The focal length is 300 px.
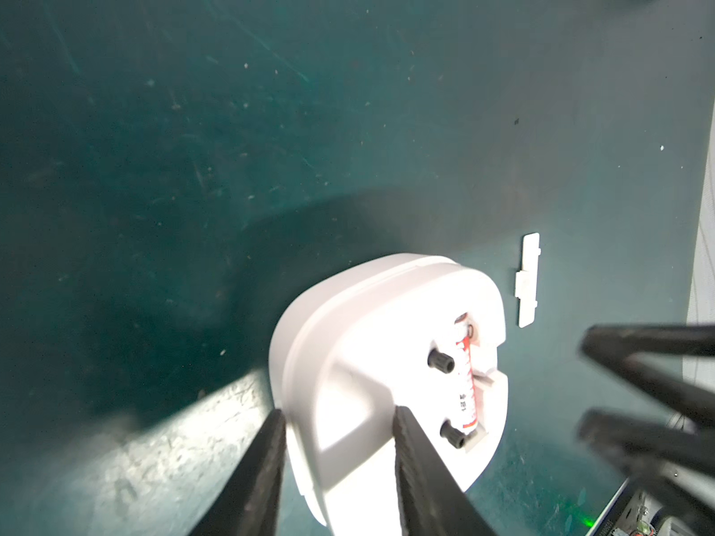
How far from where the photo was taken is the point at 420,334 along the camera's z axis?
0.316 feet

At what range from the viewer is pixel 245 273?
0.319 ft

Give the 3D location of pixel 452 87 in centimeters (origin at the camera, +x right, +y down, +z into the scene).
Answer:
(4.3, -7.8, 13.9)

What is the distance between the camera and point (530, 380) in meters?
0.217

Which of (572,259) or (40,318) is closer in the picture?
(40,318)

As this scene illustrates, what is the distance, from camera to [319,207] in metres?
0.109

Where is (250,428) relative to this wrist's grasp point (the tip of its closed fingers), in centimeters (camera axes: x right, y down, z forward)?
(-3.3, 0.6, 1.1)

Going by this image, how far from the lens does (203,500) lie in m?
0.102

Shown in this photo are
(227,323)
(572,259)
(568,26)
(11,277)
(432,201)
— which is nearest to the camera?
(11,277)

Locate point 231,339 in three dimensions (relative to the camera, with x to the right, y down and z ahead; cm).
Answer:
(-4.2, 2.2, 9.8)

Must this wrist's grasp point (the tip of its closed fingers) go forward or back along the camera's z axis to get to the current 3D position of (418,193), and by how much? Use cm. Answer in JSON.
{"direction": "forward", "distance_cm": 4.0}

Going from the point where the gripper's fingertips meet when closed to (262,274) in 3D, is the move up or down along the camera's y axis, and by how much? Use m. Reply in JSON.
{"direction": "up", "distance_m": 0.046}

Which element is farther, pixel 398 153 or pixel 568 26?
pixel 568 26

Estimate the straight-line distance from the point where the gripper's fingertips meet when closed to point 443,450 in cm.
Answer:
4.0

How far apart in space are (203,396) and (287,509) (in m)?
0.061

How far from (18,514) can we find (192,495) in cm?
4.3

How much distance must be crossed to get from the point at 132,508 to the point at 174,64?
4.88 inches

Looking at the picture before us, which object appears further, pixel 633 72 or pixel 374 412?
pixel 633 72

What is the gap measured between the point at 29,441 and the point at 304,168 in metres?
0.104

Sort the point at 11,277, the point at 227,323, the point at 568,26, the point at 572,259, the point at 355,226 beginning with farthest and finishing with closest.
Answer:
the point at 572,259 > the point at 568,26 > the point at 355,226 > the point at 227,323 > the point at 11,277

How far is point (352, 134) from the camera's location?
0.372ft

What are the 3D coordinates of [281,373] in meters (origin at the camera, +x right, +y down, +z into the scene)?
(-0.024, 0.030, 0.091)

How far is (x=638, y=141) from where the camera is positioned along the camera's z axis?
0.262 m

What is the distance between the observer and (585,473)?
11.86 inches

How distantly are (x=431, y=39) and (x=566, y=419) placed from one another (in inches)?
11.12

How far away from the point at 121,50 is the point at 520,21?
18.4cm

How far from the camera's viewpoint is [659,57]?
26.0 centimetres
